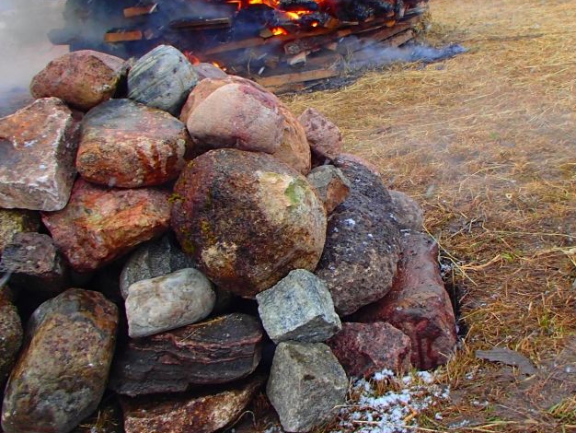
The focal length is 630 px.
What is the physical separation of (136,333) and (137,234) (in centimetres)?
38

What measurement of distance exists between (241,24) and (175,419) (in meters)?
5.13

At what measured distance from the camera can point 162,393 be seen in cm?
237

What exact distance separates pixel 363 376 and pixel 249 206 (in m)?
0.77

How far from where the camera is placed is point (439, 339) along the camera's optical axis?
2469mm

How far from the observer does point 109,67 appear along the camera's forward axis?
2760 mm

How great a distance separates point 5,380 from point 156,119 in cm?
111

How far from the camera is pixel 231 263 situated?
2386 millimetres

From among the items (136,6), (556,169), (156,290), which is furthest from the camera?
(136,6)

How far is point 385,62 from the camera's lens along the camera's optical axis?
724cm

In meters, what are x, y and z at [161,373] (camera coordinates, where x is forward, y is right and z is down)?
(2.36, -0.45, 0.56)

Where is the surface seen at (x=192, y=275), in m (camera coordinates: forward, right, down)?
(2.44, -0.36, 0.22)

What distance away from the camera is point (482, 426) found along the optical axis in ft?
6.77

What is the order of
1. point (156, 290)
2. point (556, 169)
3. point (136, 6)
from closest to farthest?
point (156, 290) < point (556, 169) < point (136, 6)

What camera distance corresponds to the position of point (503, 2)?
10.3 m

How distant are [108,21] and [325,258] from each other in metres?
5.57

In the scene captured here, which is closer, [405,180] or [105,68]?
[105,68]

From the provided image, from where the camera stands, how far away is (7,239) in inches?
99.4

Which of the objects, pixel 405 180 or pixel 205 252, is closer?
pixel 205 252

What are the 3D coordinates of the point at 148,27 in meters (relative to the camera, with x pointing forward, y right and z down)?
(6.66, -1.46, -2.00)

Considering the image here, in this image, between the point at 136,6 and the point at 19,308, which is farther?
the point at 136,6

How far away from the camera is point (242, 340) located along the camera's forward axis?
2330 mm

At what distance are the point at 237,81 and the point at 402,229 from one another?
42.9 inches
